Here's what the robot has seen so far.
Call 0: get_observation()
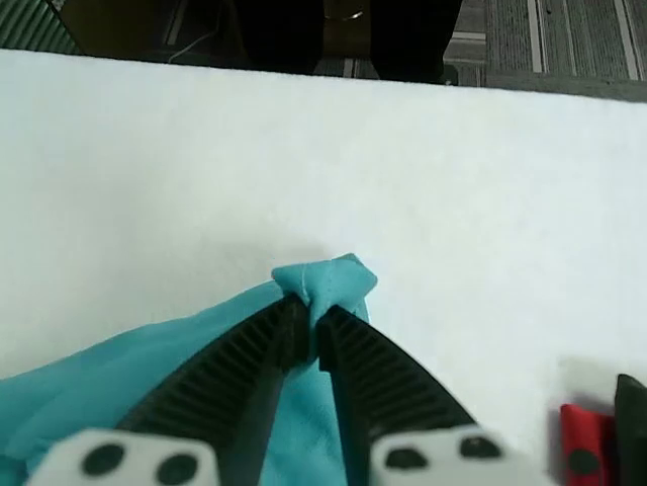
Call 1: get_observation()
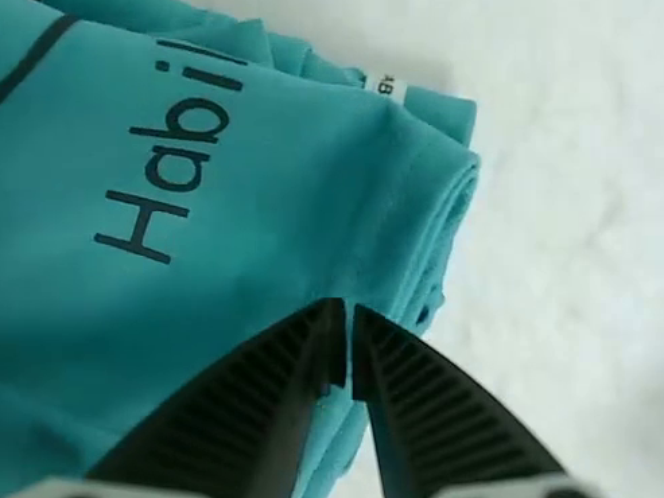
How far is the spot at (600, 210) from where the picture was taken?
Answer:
~6.3 in
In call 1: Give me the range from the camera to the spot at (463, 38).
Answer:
~6.0 in
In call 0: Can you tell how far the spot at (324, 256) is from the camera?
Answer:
~8.3 in
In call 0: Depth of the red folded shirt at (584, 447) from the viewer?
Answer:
~6.4 in
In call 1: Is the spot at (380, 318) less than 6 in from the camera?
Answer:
yes
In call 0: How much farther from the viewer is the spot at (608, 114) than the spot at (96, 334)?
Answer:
~1.5 in
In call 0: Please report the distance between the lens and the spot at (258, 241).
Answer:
~8.4 in
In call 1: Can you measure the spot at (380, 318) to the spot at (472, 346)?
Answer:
~2.3 in
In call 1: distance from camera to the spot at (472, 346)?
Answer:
~6.8 in
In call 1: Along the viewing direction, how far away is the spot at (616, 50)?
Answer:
~5.9 in
